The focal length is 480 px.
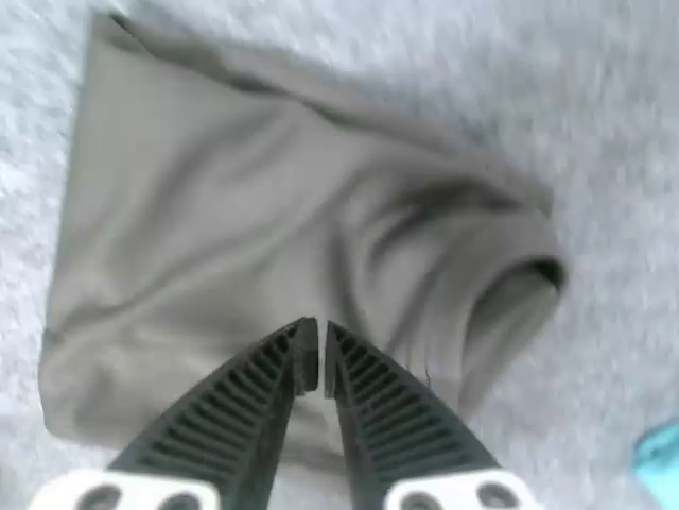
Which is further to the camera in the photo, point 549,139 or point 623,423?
point 623,423

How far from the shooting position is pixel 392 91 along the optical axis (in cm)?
17.3

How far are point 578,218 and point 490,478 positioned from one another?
0.464ft

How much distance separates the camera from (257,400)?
10.0 centimetres

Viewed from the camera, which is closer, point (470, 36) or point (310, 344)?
point (310, 344)

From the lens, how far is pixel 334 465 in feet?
0.737

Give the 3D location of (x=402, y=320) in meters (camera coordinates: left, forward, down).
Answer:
(-0.021, 0.188, 0.025)

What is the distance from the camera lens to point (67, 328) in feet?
0.651

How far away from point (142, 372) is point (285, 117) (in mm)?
118

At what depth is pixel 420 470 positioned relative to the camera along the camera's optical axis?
0.082 meters

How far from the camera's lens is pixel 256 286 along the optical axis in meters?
0.187

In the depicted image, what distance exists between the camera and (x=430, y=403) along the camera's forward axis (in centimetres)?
9.8

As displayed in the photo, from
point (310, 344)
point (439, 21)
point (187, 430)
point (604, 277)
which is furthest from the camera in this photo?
point (604, 277)

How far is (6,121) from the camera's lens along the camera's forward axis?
17.5 cm

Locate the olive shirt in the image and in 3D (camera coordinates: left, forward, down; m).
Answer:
(212, 234), at (0.052, 0.182, -0.008)

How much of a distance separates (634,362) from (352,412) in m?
0.171

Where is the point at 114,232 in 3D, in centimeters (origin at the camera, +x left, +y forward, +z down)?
(9.1, 18.5, -0.9)

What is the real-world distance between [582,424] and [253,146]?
0.192 m
